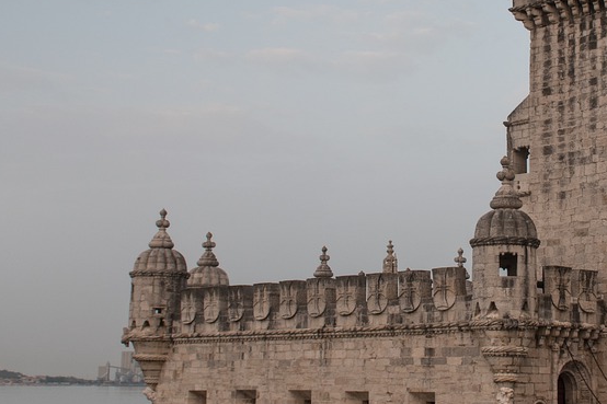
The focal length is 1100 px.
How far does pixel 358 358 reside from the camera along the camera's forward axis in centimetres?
3194

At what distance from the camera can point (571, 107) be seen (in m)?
30.8

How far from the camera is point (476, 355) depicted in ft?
94.2

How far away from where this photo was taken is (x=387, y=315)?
102 feet

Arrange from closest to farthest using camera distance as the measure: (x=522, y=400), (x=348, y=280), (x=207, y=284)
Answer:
1. (x=522, y=400)
2. (x=348, y=280)
3. (x=207, y=284)

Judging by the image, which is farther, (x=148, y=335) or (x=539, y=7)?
(x=148, y=335)

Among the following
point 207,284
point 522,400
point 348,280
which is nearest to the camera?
point 522,400

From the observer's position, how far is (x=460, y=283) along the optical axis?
29.4 m

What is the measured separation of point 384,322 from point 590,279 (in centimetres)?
589

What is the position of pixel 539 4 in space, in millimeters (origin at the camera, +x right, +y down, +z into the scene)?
(6904, -5795, 31685)

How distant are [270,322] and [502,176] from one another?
31.5 ft

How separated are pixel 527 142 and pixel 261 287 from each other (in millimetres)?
9481

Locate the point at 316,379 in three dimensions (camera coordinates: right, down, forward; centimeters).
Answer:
(41, 522, 3313)

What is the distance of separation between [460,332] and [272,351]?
759 cm

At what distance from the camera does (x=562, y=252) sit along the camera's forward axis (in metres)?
30.5

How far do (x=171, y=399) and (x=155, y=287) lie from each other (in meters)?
3.73

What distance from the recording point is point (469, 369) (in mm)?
28787

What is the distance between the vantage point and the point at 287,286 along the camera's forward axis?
3459 centimetres

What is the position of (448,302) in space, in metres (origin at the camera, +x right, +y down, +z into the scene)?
(3.87, 2.70, 29.42)

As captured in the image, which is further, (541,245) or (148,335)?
(148,335)

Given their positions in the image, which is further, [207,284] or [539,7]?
[207,284]

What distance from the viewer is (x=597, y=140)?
30.1 meters

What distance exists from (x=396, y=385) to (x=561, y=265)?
223 inches
